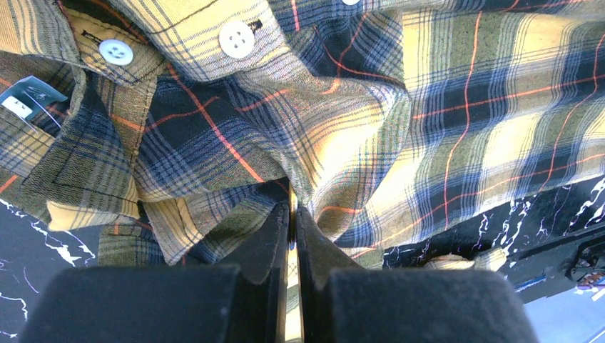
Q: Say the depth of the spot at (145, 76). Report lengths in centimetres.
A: 14.2 cm.
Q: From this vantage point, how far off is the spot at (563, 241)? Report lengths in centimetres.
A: Approximately 43.4 cm.
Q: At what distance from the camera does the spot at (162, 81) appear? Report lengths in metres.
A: Its depth is about 0.148 m.
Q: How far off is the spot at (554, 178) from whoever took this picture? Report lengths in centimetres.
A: Estimated at 33.2 cm.
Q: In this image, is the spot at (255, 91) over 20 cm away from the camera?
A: No
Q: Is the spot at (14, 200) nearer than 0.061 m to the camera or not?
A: No
